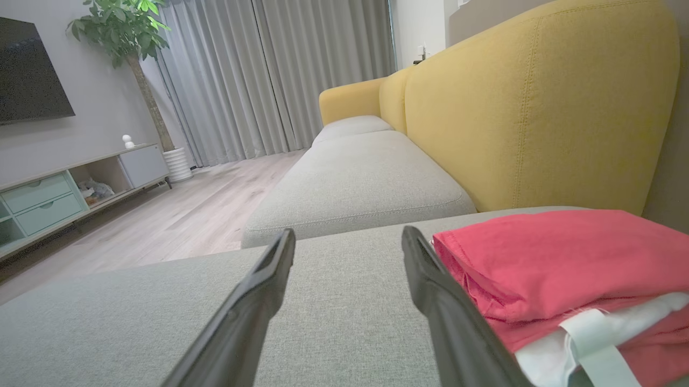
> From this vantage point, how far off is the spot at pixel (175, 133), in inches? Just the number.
133.8
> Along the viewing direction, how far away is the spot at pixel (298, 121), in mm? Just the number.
3513
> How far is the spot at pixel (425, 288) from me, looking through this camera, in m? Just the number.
0.078
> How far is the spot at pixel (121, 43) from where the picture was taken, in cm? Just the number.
244.9
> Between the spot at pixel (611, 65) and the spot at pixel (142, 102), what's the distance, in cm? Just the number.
386.0
